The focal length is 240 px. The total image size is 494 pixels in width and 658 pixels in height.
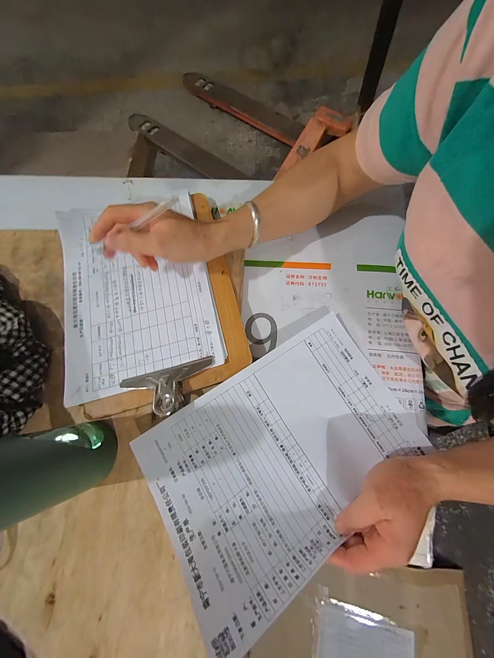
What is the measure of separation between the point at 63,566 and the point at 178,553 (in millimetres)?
145

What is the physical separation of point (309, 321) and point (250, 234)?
141mm

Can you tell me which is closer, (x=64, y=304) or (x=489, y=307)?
(x=489, y=307)

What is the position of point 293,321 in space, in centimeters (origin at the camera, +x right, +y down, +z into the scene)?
(6.8, -1.2, 33.7)

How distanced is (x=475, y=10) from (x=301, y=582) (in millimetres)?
429

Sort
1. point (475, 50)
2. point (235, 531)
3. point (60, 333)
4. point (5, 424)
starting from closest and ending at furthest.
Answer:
1. point (475, 50)
2. point (235, 531)
3. point (5, 424)
4. point (60, 333)

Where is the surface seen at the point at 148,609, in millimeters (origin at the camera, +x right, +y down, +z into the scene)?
(-98, 286, 260)

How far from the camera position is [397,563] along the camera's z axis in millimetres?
206

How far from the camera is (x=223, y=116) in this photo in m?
1.70

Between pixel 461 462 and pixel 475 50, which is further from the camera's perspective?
pixel 461 462

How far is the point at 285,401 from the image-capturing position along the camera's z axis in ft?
0.99

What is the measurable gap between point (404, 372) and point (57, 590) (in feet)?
1.51

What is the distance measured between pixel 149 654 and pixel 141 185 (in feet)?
1.99

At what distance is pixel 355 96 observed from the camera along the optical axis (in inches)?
65.42

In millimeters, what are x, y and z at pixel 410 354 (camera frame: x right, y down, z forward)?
(216, 32, 309)

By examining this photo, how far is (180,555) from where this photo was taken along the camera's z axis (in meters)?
0.24

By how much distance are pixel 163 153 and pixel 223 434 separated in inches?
79.09

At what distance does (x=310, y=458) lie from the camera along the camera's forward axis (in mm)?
283

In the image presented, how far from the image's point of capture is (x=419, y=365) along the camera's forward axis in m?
0.30

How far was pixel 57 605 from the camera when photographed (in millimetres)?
271

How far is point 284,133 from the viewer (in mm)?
1553

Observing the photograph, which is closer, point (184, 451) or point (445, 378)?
point (445, 378)

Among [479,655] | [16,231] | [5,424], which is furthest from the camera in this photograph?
[479,655]
